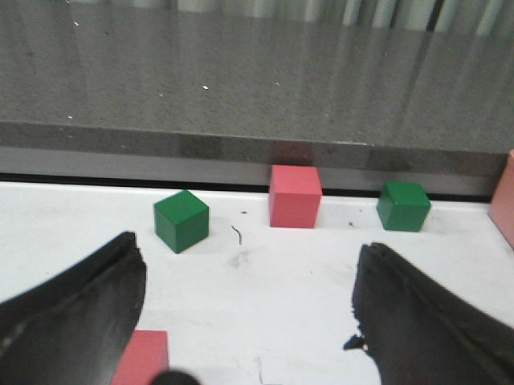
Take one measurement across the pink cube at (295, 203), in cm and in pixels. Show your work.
True size ≈ 8.0 cm
Endpoints: (295, 166), (295, 227)
Size in pixels = 227 − 166 = 61 px
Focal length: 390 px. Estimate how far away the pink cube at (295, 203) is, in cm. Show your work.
Depth = focal length × true size / size in pixels = 390 × 8.0 / 61 = 51.1 cm
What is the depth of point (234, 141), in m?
0.518
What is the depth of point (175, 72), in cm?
66.9
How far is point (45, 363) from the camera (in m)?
0.069
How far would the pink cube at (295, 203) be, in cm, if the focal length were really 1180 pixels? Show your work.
Depth = focal length × true size / size in pixels = 1180 × 8.0 / 61 = 154.8 cm
